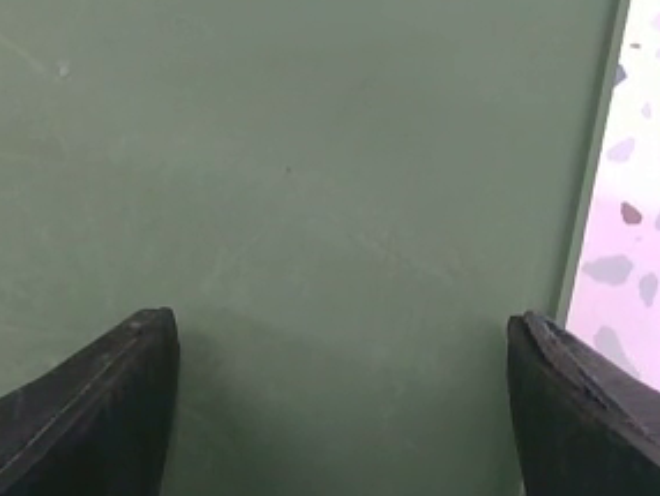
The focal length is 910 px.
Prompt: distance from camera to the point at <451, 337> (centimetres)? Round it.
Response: Roughly 16 cm from the viewpoint.

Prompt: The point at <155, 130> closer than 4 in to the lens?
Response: No

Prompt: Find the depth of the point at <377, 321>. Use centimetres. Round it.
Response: Its depth is about 16 cm.

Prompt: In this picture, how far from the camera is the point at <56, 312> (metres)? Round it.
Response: 0.15 m, roughly.

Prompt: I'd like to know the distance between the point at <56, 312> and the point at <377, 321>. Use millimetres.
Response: About 54 mm, straight-line.

